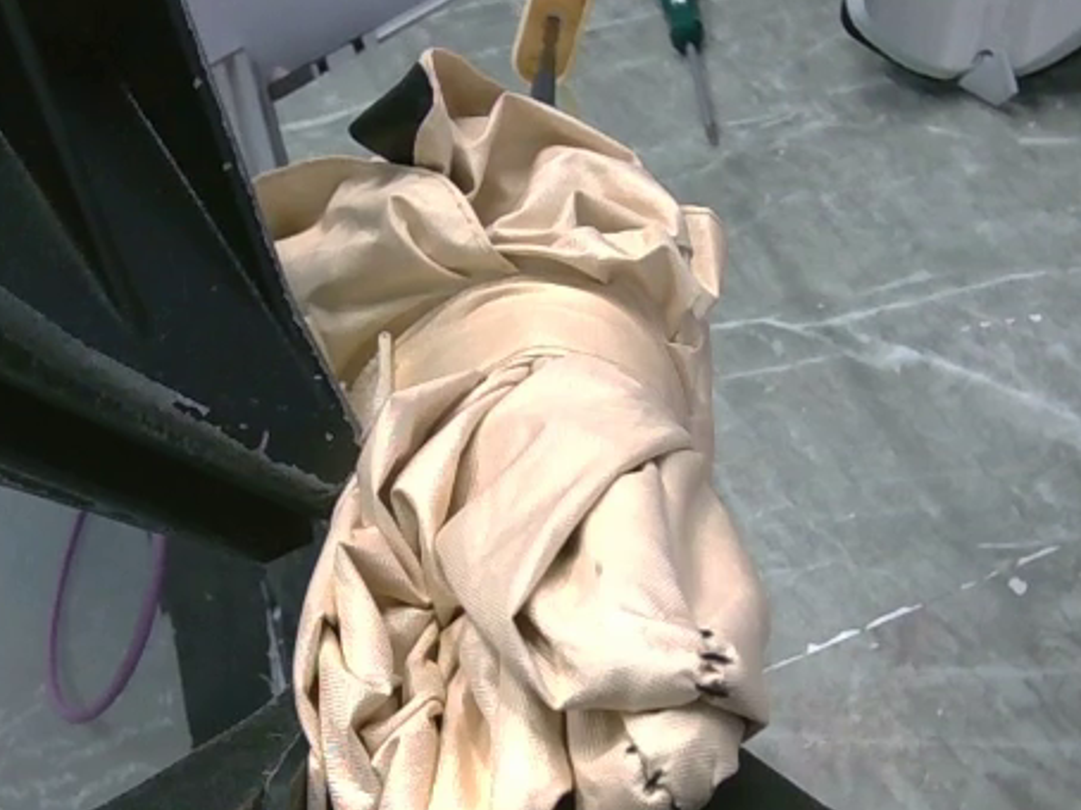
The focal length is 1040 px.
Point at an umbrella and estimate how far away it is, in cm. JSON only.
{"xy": [529, 644], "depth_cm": 9.2}
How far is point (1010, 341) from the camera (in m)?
0.458
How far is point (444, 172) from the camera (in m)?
0.162
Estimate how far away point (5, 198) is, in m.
0.122
